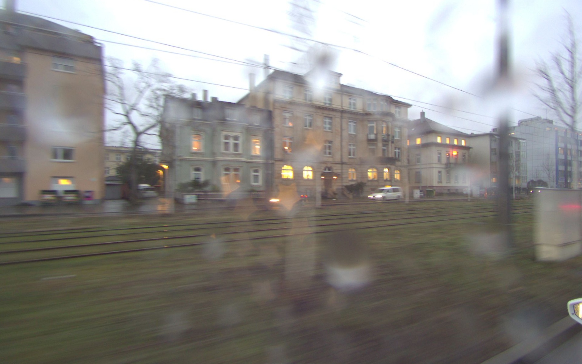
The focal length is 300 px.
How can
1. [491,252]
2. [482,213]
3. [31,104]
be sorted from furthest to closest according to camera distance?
[31,104] > [482,213] > [491,252]

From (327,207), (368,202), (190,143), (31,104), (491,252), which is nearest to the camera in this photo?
(491,252)

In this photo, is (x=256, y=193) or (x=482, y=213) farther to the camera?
(x=256, y=193)

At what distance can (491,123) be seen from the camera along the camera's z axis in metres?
7.74

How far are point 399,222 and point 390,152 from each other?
146ft

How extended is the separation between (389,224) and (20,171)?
1332 inches

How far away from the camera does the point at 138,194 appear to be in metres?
32.6

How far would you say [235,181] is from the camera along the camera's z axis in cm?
3735

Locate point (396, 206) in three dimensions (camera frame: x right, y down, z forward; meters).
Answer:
(6.98, 1.44, 20.09)

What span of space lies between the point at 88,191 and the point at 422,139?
57.0 metres

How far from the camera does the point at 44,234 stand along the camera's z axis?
31.2 feet

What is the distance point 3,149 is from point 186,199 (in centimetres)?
1655

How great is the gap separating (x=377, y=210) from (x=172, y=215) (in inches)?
442

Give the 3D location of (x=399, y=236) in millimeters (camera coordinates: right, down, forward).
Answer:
(3100, 1468, 8751)

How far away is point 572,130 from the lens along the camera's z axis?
367 inches

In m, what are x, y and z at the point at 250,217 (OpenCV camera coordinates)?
(-1.99, 1.48, 13.77)

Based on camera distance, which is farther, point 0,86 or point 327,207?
point 0,86

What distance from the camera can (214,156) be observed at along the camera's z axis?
3625 cm

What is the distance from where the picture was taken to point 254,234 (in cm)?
914

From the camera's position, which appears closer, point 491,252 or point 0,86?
point 491,252

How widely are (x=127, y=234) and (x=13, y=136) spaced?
26994mm

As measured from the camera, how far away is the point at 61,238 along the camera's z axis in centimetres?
880

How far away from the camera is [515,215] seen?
1388 cm
